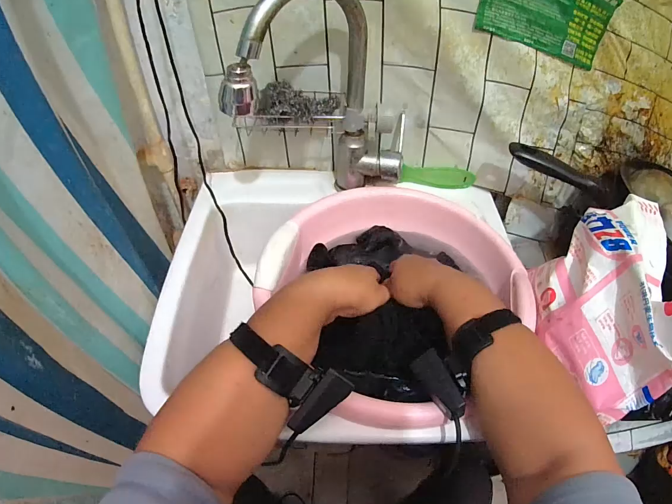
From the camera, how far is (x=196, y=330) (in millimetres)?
471

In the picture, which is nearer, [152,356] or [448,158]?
[152,356]

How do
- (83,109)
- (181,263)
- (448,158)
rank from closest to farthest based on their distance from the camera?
(83,109) → (181,263) → (448,158)

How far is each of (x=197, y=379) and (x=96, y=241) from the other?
0.197 meters

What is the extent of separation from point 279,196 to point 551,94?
455 mm

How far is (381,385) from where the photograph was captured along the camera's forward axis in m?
0.406

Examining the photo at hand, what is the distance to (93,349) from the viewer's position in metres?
0.308

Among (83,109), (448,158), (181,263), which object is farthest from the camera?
(448,158)

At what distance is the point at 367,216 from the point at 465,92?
239 mm

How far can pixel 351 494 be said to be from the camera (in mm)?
932

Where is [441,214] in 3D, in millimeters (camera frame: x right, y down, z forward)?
(153, -57, 512)

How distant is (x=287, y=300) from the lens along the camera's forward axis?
31.8cm

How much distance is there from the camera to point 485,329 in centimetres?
30.6

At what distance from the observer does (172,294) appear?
1.399ft

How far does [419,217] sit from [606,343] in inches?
12.37

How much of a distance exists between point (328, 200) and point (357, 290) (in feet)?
0.678

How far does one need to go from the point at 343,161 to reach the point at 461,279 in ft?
0.847

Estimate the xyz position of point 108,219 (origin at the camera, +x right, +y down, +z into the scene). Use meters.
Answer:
(-0.260, -0.045, 0.362)

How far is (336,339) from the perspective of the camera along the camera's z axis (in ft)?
1.364

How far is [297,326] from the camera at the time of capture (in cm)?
30.2

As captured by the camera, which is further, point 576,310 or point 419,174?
point 419,174

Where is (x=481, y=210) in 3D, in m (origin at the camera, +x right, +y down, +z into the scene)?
(0.239, -0.074, 0.566)
